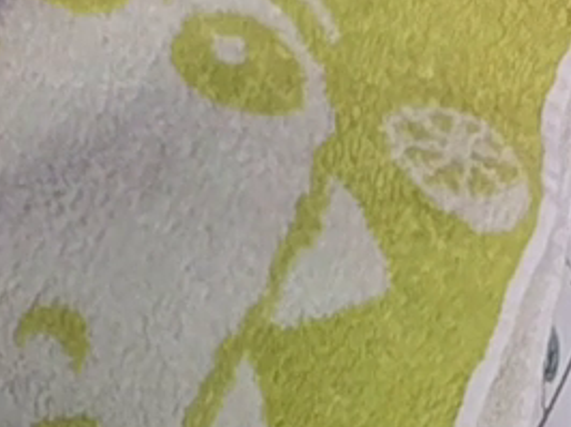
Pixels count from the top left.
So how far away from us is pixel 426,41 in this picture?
roughly 15.3 centimeters
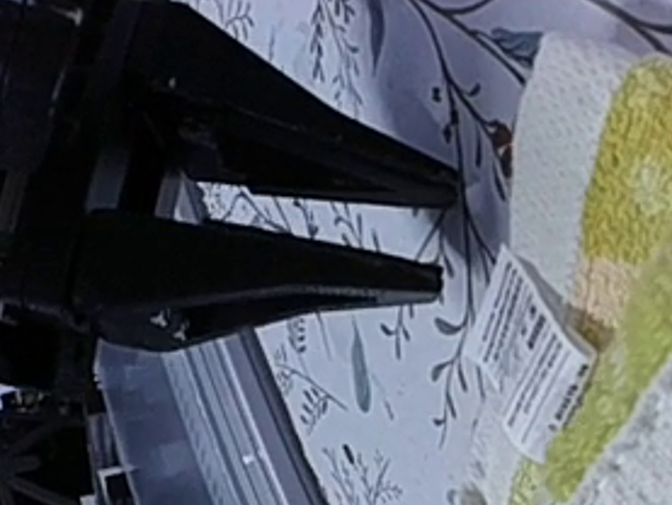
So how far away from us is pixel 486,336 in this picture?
roughly 17.3 centimeters
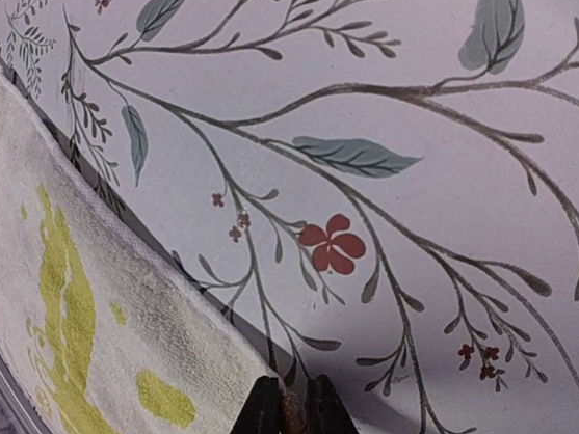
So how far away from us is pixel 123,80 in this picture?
roughly 10.7 centimeters
